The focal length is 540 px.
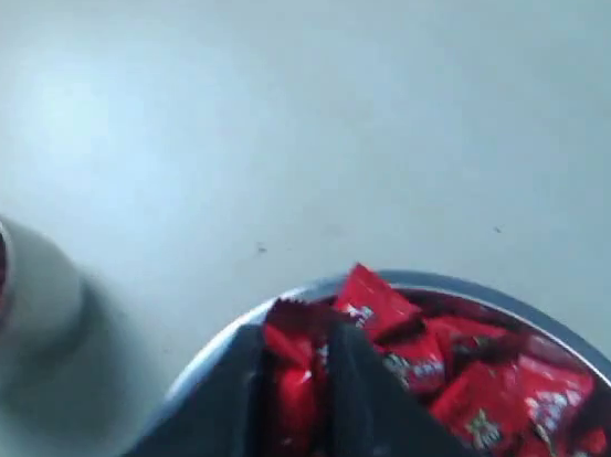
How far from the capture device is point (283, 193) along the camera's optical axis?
294mm

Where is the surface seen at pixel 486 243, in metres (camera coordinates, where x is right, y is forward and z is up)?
(0.093, 0.282, -0.008)

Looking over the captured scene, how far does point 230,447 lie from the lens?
7.2 cm

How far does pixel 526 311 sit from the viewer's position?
233mm

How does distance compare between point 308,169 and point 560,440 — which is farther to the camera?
point 308,169

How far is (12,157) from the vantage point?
0.30 meters

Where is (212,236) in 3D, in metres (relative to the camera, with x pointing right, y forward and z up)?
(-0.049, 0.287, -0.004)

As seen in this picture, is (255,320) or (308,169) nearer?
(255,320)

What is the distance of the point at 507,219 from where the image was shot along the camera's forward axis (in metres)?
0.29

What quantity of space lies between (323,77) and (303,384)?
0.25m

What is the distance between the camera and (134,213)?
0.29 meters

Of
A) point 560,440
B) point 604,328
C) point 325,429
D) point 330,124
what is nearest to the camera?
point 325,429

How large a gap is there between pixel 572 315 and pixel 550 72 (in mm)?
139

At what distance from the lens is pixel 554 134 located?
0.30 metres

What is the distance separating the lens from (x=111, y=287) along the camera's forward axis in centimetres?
28.0

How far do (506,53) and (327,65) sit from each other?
4.10 inches

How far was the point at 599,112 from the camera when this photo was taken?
0.997ft

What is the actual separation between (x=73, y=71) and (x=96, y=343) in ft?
0.53

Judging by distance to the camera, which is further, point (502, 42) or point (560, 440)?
point (502, 42)

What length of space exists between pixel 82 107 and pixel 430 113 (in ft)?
0.65

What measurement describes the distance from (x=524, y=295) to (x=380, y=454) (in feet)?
0.74

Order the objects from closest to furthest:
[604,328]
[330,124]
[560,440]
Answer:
[560,440]
[604,328]
[330,124]

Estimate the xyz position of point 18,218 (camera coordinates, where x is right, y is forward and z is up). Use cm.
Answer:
(-15.4, 29.4, 0.6)
